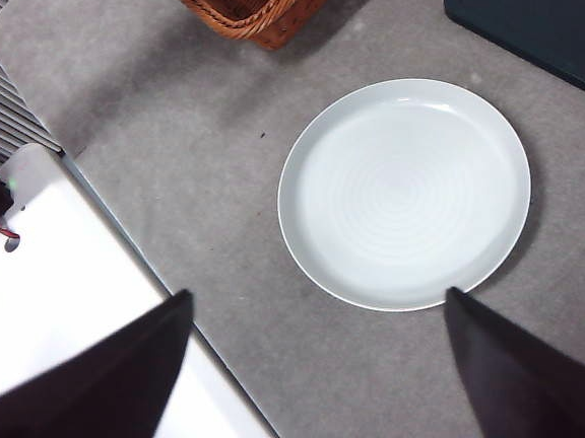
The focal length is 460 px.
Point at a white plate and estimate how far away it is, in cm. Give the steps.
Position in the image: (404, 197)
Edges: (278, 195), (529, 195)
Size in the image = 529 − 278 = 251 px
Physical size ≈ 18.3 cm
Depth = focal length × physical size ÷ size in the image = 460 × 18.3 ÷ 251 = 33.5 cm
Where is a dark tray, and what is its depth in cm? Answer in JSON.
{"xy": [558, 7], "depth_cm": 36.5}
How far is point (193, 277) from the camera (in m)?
0.387
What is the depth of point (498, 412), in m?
0.094
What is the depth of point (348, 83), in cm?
41.0
